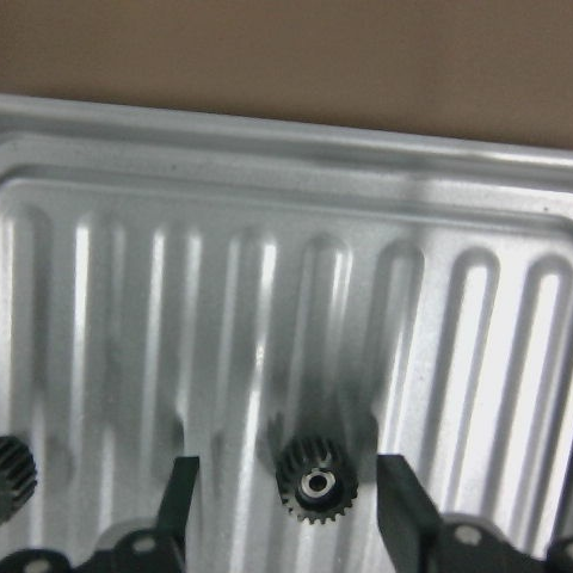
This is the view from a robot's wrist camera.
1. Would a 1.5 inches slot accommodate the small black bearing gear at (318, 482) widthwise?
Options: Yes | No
Yes
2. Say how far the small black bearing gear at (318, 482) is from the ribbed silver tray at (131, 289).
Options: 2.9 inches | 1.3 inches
2.9 inches
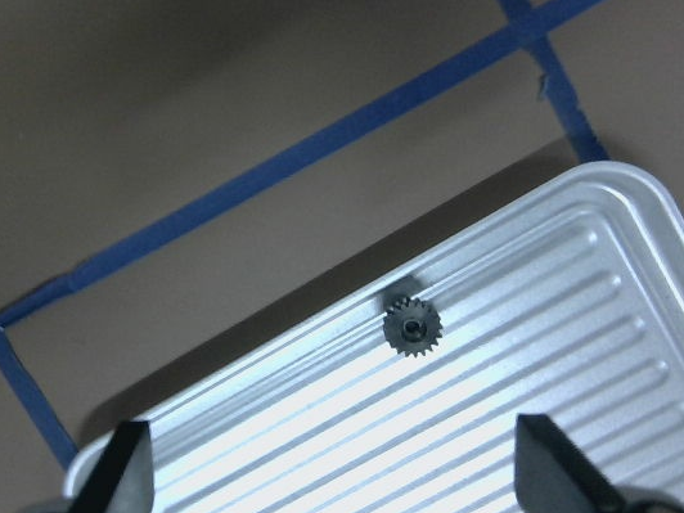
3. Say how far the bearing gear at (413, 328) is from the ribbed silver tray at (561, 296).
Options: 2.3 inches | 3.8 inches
2.3 inches
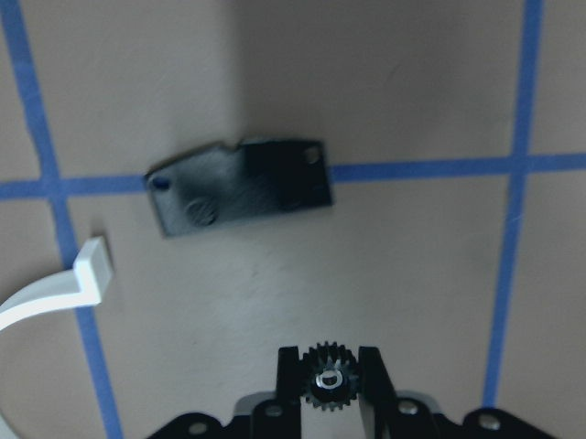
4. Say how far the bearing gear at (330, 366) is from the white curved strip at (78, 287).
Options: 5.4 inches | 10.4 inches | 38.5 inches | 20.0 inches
5.4 inches
